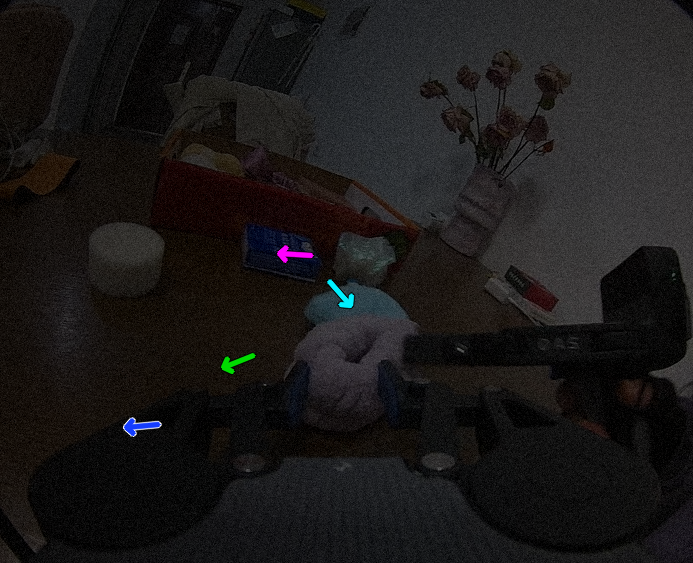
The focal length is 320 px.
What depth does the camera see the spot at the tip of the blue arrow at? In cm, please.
6.2 centimetres
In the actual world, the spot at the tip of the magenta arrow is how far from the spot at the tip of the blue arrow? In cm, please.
24.0 centimetres
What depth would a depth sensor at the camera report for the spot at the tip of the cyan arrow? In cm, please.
25.1 centimetres
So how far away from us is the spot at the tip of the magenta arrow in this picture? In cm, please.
29.2 centimetres
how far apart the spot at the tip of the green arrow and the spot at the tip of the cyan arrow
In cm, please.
10.9 centimetres
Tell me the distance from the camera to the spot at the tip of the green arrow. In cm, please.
18.3 centimetres
